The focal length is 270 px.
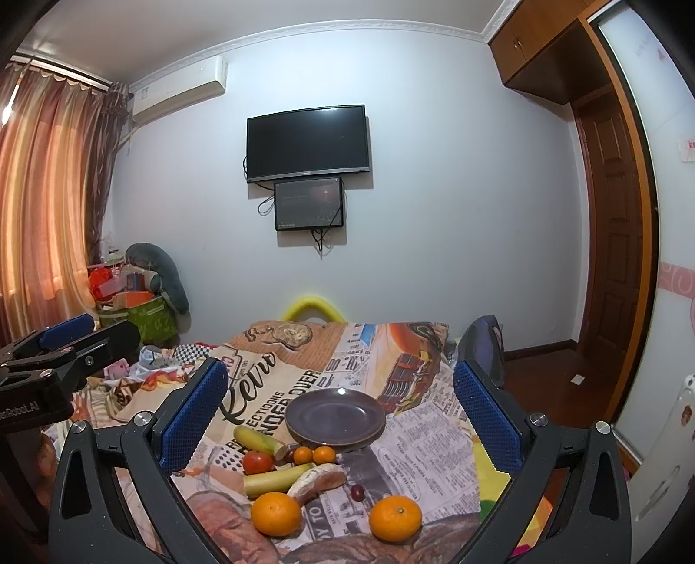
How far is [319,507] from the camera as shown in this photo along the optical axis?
0.909ft

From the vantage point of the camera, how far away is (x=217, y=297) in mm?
1670

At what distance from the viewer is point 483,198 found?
1457mm

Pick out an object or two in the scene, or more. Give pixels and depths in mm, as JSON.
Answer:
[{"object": "big round orange", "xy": [276, 514], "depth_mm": 223}, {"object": "round dark purple plate", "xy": [335, 417], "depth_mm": 496}, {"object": "table", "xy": [435, 443], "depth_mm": 398}, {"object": "soft red tomato", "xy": [257, 462], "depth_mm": 325}]

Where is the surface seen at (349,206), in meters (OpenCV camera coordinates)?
(0.059, -0.475, 1.521)

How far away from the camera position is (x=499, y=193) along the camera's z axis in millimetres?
1442

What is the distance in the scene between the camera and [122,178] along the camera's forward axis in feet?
5.051

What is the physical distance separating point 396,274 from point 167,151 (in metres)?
1.859

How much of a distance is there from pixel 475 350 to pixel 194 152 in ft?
7.327

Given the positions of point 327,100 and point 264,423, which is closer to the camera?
point 264,423

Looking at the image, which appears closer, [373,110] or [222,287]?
[373,110]

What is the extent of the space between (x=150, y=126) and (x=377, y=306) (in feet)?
7.372

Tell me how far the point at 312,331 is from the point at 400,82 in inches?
63.71

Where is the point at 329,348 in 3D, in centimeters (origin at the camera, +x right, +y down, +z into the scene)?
(-3.0, 18.4, 79.7)

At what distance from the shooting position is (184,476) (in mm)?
298

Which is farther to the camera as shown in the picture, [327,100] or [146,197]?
[146,197]

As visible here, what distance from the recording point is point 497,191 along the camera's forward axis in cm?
144.2

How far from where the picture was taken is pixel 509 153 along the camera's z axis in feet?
4.527
